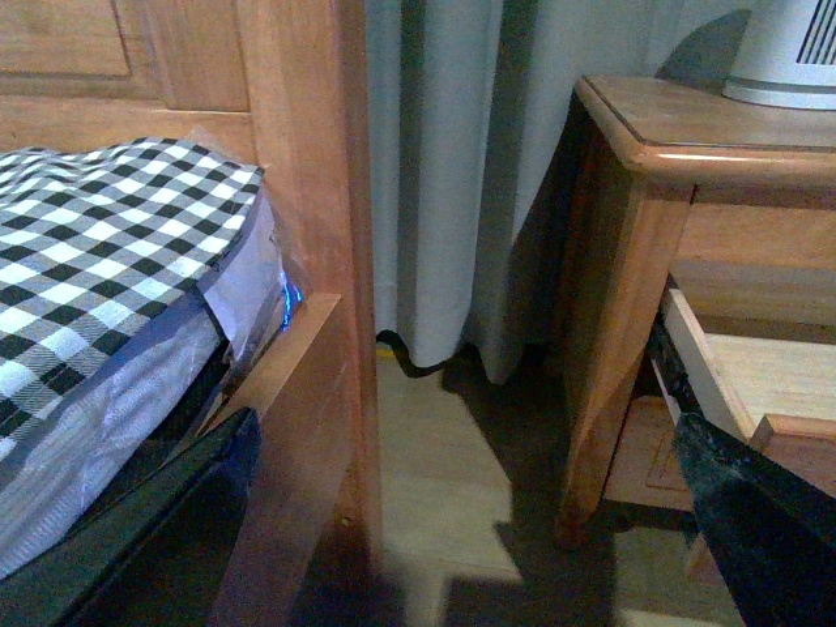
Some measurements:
How far does the hand have to reach forward to get level with the checked cover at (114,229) (inches)? Digits only.

6.0

Lateral shift needed to align the end effector with the checked cover (inches)? Digits only. Positive means right.

-5.9

